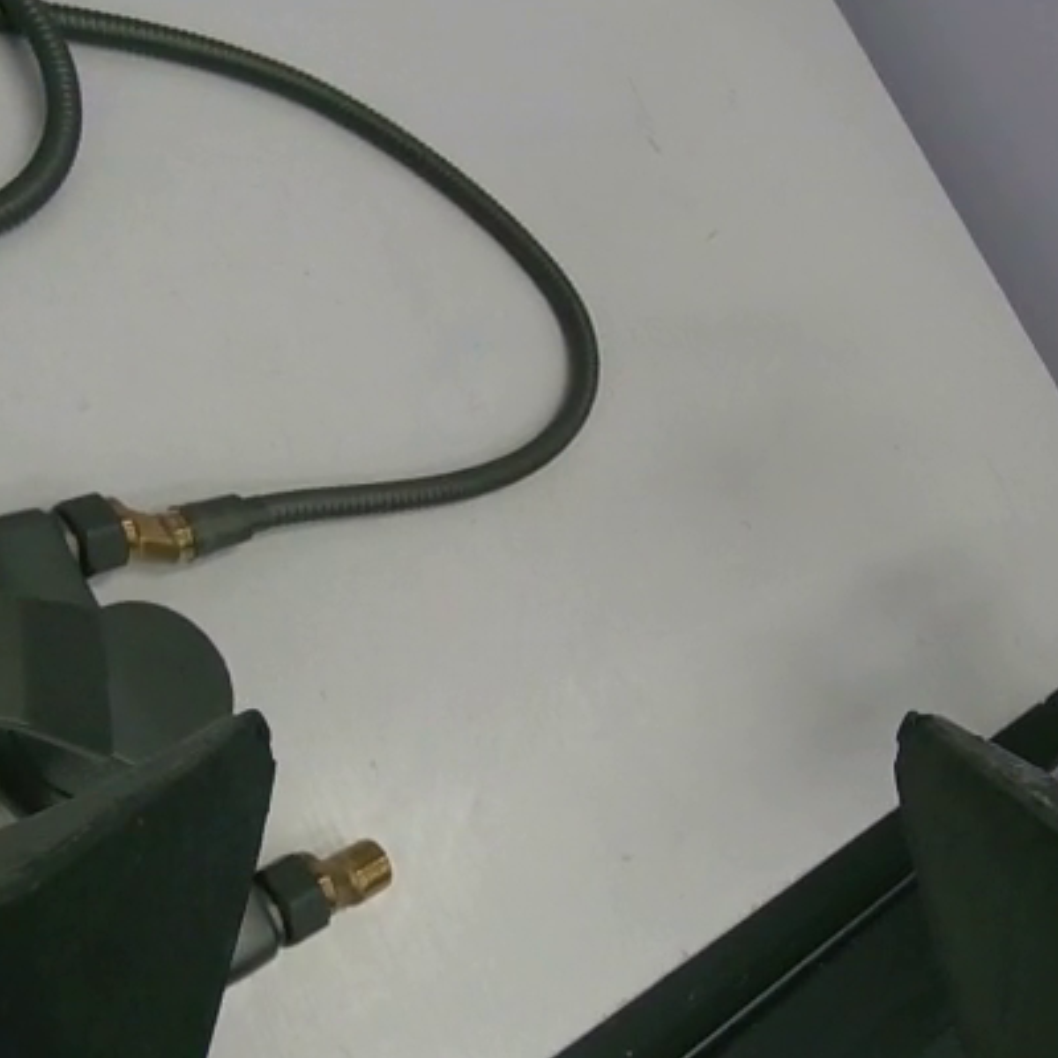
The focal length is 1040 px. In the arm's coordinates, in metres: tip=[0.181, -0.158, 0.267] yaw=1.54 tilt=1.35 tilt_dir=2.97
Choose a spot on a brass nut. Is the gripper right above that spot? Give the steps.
Brass nut: pixel (353, 876)
Going straight down, the gripper lands at: (194, 938)
Offset right in the picture ≈ 0.047 m
Offset up in the picture ≈ 0.022 m
Picture right, in the arm's axes = (cos(yaw), sin(yaw)) = (cos(1.54), sin(1.54)) = (0.031, 1.000)
Picture up, in the arm's axes = (-sin(yaw), cos(yaw)) = (-1.000, 0.031)
Move = offset right × picture right + offset up × picture up = 0.047 × (0.031, 1.000) + 0.022 × (-1.000, 0.031) = (-0.021, 0.048) m
New position = tip + move = (0.181, -0.158) + (-0.021, 0.048) = (0.160, -0.110) m
Length of the move = √((-0.021)² + 0.048²) = 0.052 m
Lined up (within 0.02 m)? 0.052 ≥ 0.02, so no
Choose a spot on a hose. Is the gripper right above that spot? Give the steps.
Hose: pixel (11, 6)
Going straight down, the gripper lands at: (194, 938)
Offset right in the picture ≈ -0.130 m
Offset up in the picture ≈ 0.347 m
Picture right, in the arm's axes = (cos(yaw), sin(yaw)) = (cos(1.54), sin(1.54)) = (0.031, 1.000)
Picture up, in the arm's axes = (-sin(yaw), cos(yaw)) = (-1.000, 0.031)
Move = offset right × picture right + offset up × picture up = -0.130 × (0.031, 1.000) + 0.347 × (-1.000, 0.031) = (-0.351, -0.119) m
New position = tip + move = (0.181, -0.158) + (-0.351, -0.119) = (-0.170, -0.277) m
Length of the move = √((-0.351)² + (-0.119)²) = 0.371 m
Lined up (within 0.02 m)? 0.371 ≥ 0.02, so no
